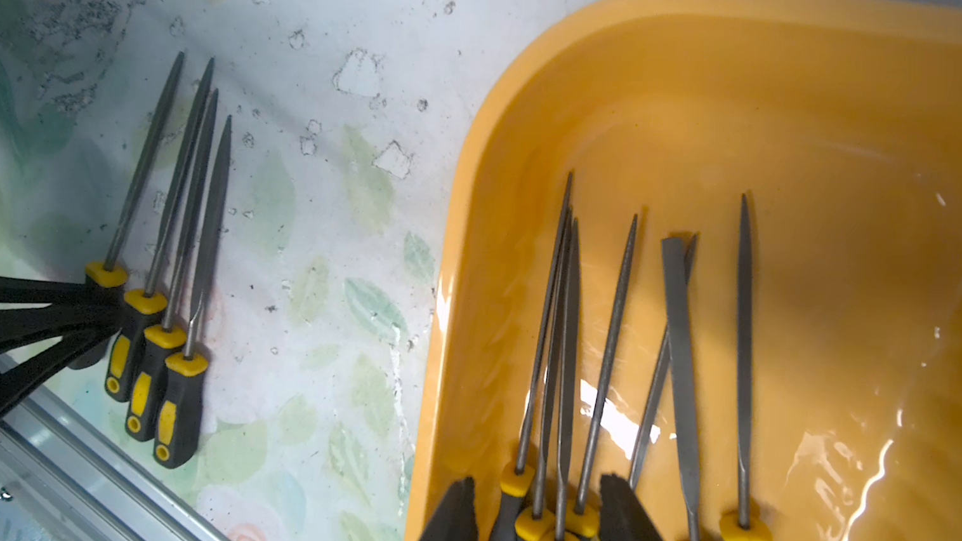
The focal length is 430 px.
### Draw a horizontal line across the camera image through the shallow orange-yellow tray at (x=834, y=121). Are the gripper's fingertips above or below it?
Below.

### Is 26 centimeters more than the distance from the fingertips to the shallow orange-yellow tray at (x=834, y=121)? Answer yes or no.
Yes.

